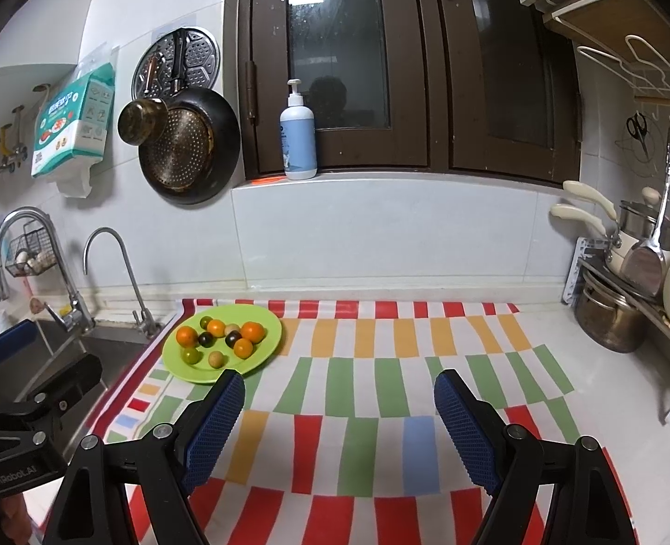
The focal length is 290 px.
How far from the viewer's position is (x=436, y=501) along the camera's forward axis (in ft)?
0.669

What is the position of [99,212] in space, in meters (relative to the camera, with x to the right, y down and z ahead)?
(-0.574, -0.158, 0.511)

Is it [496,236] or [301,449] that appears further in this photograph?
[496,236]

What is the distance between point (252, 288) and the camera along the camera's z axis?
567 mm

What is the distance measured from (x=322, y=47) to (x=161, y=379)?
2.201 ft

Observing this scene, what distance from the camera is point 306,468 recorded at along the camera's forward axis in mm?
255

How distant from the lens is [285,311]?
0.550 meters

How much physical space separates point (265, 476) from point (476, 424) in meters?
0.271

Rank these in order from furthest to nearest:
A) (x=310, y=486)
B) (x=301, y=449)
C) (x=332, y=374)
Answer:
(x=332, y=374), (x=301, y=449), (x=310, y=486)

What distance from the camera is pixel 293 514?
0.203 meters

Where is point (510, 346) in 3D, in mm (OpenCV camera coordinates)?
(300, 121, 411)

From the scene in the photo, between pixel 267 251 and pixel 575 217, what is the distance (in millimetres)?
614

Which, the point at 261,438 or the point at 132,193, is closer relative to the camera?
the point at 261,438

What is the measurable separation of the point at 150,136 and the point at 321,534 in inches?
24.28

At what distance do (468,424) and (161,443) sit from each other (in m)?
0.097

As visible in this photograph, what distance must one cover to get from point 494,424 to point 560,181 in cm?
67.8

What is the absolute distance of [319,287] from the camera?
1.822 ft

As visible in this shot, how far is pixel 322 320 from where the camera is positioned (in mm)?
524

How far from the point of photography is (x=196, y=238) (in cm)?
53.2

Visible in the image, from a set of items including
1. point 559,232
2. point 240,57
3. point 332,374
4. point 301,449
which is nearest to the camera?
point 301,449

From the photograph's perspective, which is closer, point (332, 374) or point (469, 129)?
point (332, 374)

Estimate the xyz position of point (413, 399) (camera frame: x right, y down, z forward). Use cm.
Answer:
(10.4, 16.6, 33.8)

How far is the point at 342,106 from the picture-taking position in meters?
0.487
